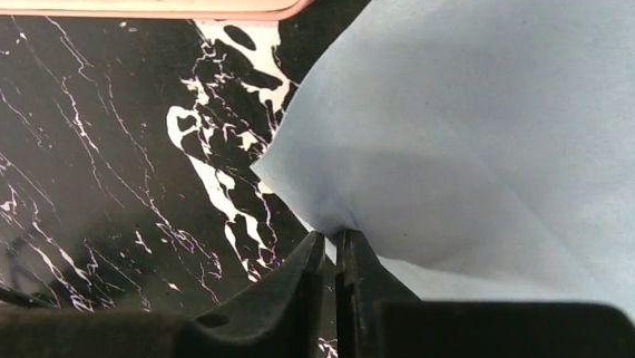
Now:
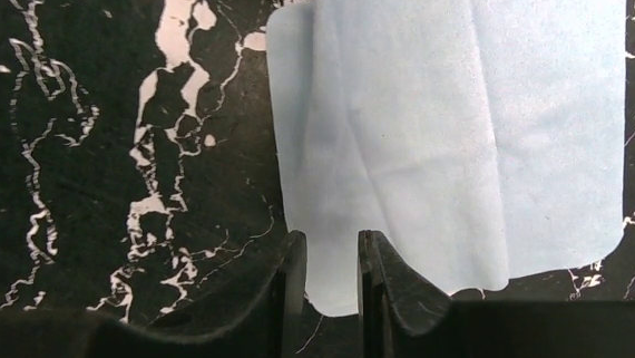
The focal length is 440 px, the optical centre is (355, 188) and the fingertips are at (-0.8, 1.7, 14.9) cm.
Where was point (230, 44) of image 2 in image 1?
[252, 194]
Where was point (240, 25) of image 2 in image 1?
[249, 178]
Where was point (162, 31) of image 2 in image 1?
[212, 197]
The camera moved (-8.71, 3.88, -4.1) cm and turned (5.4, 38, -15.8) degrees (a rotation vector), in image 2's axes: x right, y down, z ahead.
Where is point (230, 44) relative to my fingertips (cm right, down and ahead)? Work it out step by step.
Same point in image 1: (252, 194)
Lens distortion: small
Corrected for the turn = (252, 194) rotated by (-5.4, -38, 15.8) degrees = (-191, 151)
Shift in x = -191 - 230 = -421 px
Pixels from centre = -191 - 355 = -546 px
Depth = (focal length * move right - pixels from centre * move ahead) / shift = (440 * (-8.71) - (-546) * (-4.1)) / (-421) = (-3832.4 - 2238.6) / (-421) = -6071 / (-421) = 14.4 cm
Right of the camera = (x - centre x) * depth / focal length = (230 - 355) * 14.4 / 440 = -4.1 cm
Down from the camera = (y - centre y) * depth / focal length = (44 - 188) * 14.4 / 440 = -4.7 cm
From the fingertips = (right, down, depth) - fingertips = (-4.1, -4.7, 14.4) - (-0.8, 1.7, 14.9) = (-3.3, -6.4, -0.5) cm
Is that point where the fingertips would close? no
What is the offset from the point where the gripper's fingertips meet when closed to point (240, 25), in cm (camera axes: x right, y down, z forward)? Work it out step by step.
Same point in image 1: (249, 178)
Lens distortion: small
Corrected for the turn = (249, 178) rotated by (-5.4, -38, 15.8) degrees = (-187, 126)
Shift in x = -187 - 240 = -427 px
Pixels from centre = -187 - 355 = -542 px
Depth = (focal length * move right - pixels from centre * move ahead) / shift = (440 * (-8.71) - (-542) * (-4.1)) / (-427) = (-3832.4 - 2222.2) / (-427) = -6054.6 / (-427) = 14.2 cm
Right of the camera = (x - centre x) * depth / focal length = (240 - 355) * 14.2 / 440 = -3.7 cm
Down from the camera = (y - centre y) * depth / focal length = (25 - 188) * 14.2 / 440 = -5.3 cm
From the fingertips = (right, down, depth) - fingertips = (-3.7, -5.3, 14.2) - (-0.8, 1.7, 14.9) = (-2.9, -7.0, -0.7) cm
Is that point where the fingertips would close? no
